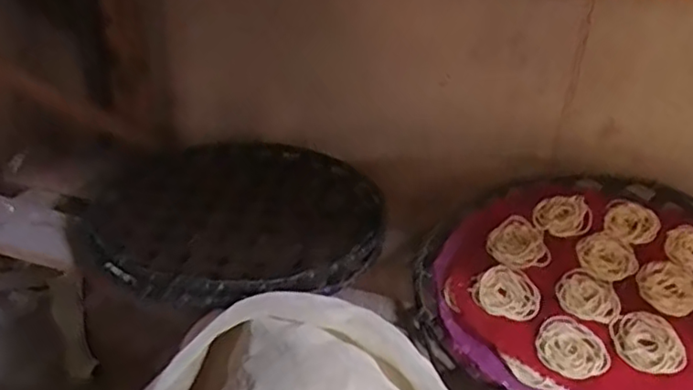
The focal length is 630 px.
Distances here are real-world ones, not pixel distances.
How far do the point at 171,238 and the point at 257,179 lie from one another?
0.169 m

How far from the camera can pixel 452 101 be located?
1035mm

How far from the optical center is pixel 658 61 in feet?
2.866

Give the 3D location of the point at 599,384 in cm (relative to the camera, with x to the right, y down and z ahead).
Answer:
(23.8, 17.9, 59.2)

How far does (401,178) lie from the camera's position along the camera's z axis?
1085mm

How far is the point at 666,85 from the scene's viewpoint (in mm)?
874

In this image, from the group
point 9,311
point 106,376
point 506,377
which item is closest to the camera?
point 506,377

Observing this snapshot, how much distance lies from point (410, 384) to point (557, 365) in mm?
146

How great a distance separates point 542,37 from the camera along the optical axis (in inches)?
36.72

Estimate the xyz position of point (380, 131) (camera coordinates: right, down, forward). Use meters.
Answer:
(0.059, -0.109, 1.079)

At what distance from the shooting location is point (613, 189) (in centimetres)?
82.9

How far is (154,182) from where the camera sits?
2.633ft

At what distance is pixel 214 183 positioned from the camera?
2.789 feet

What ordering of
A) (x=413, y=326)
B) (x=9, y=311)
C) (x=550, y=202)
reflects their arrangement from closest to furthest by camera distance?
(x=413, y=326) < (x=550, y=202) < (x=9, y=311)

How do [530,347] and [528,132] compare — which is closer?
[530,347]

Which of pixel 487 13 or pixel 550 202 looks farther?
pixel 487 13

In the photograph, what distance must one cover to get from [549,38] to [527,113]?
0.117m

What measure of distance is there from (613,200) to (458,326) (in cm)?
30.7

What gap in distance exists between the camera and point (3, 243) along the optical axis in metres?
0.779

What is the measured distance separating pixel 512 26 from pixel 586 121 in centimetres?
18.2

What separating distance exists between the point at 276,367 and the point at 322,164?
41.0 centimetres

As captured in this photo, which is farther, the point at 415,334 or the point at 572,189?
the point at 572,189

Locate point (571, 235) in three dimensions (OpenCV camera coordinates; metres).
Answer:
(0.271, 0.049, 0.755)
